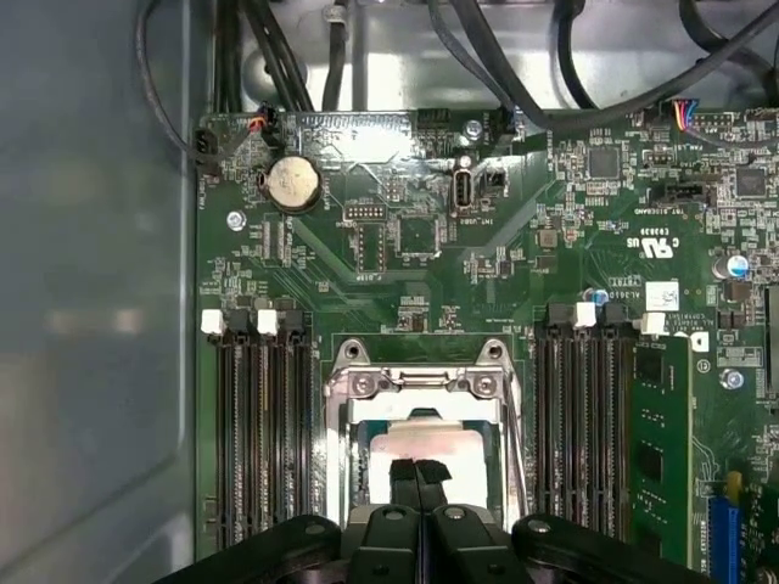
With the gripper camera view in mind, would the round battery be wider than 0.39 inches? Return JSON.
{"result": true}

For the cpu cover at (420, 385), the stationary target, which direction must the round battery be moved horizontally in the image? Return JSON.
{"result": "right"}

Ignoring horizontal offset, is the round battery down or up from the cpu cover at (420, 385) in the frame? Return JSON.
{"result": "up"}

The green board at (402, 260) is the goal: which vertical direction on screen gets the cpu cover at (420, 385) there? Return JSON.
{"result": "up"}

